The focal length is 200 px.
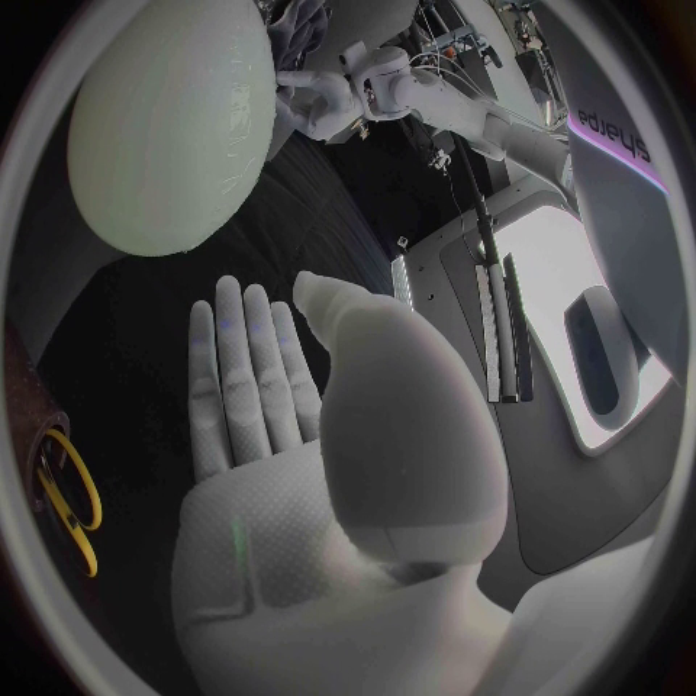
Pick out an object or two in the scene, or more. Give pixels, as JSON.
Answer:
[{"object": "pale balloon", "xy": [167, 122]}]

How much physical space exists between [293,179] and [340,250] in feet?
2.046

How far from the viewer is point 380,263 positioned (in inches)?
97.98

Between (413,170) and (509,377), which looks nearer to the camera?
(509,377)

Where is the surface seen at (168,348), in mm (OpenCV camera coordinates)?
(-502, 4, 433)

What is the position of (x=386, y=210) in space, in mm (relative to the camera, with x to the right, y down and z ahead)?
(631, -1568, 2517)

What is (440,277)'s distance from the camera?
6.686 feet

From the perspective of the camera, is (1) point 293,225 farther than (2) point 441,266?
No

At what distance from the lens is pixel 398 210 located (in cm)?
248.5

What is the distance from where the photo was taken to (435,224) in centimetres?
246.1

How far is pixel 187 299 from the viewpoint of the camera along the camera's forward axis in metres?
0.514

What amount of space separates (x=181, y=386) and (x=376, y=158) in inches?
110.81

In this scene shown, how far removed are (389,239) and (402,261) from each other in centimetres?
33.9

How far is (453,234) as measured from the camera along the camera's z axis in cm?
220.1

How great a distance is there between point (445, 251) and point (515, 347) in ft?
7.049

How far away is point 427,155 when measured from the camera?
5.359 feet

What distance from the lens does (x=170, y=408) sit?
1.311ft

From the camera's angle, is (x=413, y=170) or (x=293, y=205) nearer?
(x=293, y=205)
